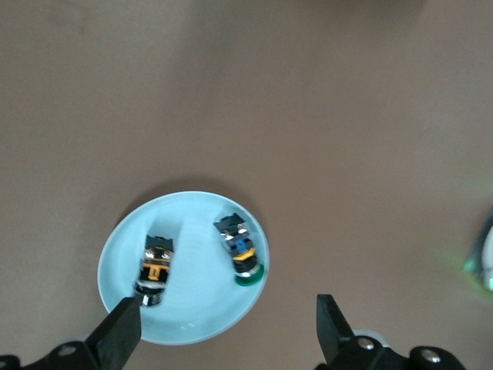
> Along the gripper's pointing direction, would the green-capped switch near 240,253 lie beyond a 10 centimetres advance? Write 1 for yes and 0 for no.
1
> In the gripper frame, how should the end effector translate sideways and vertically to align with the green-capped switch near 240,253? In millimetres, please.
1 millimetre right, then 24 millimetres down
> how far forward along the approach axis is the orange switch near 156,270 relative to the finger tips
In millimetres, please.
136 millimetres
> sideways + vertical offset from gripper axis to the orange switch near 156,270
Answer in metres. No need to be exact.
0.08 metres left, 0.03 metres down
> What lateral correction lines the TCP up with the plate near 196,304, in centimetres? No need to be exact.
5 centimetres left
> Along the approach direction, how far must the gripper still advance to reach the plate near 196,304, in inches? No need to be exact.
8 inches
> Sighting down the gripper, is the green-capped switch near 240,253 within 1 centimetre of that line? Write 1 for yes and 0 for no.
0
